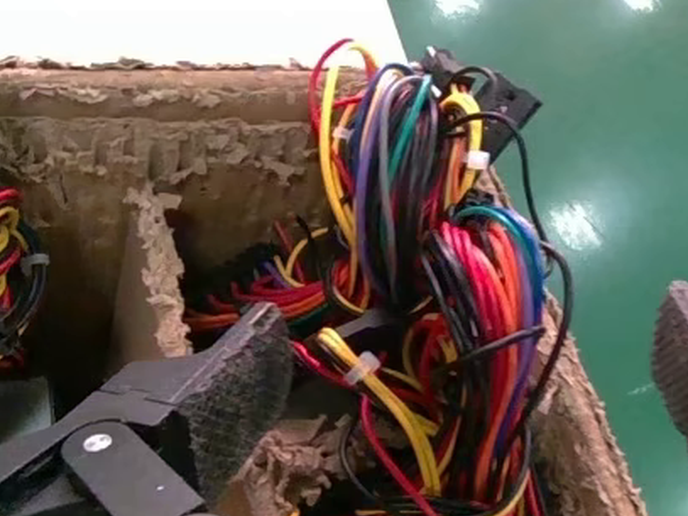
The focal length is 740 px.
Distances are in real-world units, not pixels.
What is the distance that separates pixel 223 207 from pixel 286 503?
95 millimetres

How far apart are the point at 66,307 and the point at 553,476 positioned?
0.511 ft

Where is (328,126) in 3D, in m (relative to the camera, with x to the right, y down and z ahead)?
(-0.003, -0.035, 0.198)

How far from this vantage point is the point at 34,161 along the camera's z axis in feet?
0.651

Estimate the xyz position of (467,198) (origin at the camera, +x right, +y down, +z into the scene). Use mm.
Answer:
(32, -15, 188)

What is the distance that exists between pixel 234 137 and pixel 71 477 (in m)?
0.131

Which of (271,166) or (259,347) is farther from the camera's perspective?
(271,166)

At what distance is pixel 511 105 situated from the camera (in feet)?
0.648

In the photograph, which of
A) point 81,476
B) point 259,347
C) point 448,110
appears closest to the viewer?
point 81,476

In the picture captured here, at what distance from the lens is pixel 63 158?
20.0 cm

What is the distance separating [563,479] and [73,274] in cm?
15.3

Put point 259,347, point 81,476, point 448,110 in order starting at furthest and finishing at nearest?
point 448,110 > point 259,347 > point 81,476

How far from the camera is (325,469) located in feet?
0.604

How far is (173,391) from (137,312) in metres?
0.093

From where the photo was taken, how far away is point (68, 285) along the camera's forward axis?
0.232m

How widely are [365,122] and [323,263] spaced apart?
0.073 metres

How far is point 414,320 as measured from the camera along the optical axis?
0.184 meters

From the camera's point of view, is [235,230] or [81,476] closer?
[81,476]

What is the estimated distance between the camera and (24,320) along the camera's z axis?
7.41 inches

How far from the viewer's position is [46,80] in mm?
187

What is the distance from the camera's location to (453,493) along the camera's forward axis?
0.572ft

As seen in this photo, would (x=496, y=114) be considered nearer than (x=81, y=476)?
No

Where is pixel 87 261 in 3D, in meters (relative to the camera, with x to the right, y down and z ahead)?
(-0.075, 0.001, 0.227)
